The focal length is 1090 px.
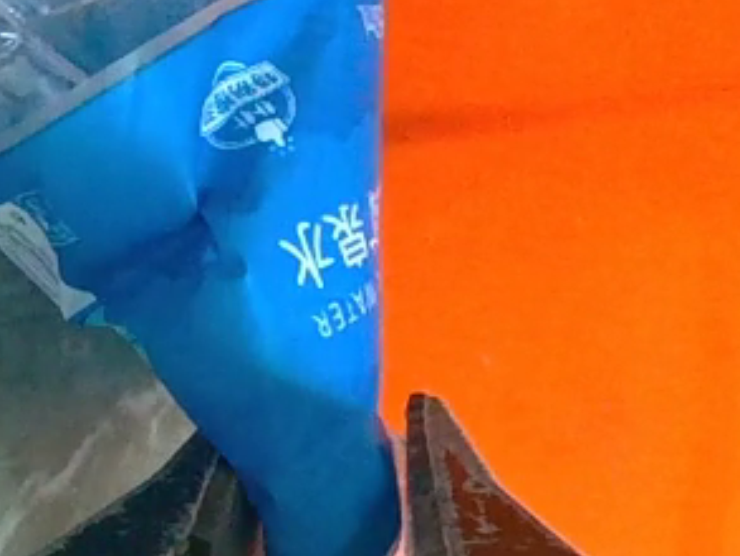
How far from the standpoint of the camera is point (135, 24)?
0.109 meters

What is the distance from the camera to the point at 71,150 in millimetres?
109

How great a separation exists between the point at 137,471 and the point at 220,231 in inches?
2.90

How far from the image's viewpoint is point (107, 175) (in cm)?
10.9

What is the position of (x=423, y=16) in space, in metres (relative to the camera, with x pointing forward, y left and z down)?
(0.176, -0.009, -0.042)

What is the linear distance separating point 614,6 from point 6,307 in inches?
3.89

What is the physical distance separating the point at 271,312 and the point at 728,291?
0.092m

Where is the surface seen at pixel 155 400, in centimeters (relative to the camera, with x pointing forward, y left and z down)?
(17.9, 3.5, 2.0)

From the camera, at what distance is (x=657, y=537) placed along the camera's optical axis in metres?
0.195

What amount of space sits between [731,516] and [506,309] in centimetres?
5.3

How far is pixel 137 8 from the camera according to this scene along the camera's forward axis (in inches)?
4.30

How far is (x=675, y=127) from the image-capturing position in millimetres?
169

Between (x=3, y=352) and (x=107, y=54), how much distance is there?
0.054 meters

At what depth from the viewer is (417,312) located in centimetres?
19.6

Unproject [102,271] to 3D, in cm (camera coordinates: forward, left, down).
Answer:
(11.3, 2.8, -0.1)

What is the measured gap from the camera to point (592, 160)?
0.575ft

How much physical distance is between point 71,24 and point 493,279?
0.326 ft

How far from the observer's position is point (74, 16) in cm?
10.8
